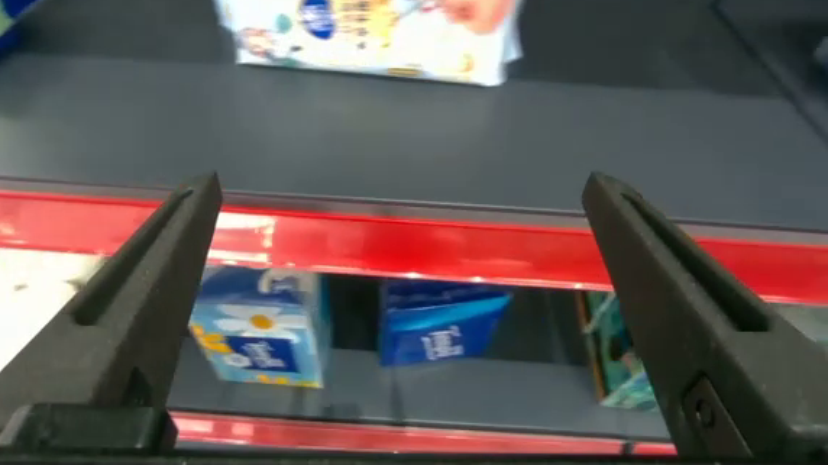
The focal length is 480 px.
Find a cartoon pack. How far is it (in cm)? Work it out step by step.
Position in the image: (365, 3)
Edges: (220, 15), (516, 15)
Span in the image = 516 - 220 = 296 px
Physical span ≈ 21.4 cm
Distance from the camera = focal length * physical span / span in the image = 480 * 21.4 / 296 = 34.7 cm
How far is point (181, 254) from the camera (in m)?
0.100
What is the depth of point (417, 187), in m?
0.294
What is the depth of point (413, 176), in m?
0.301
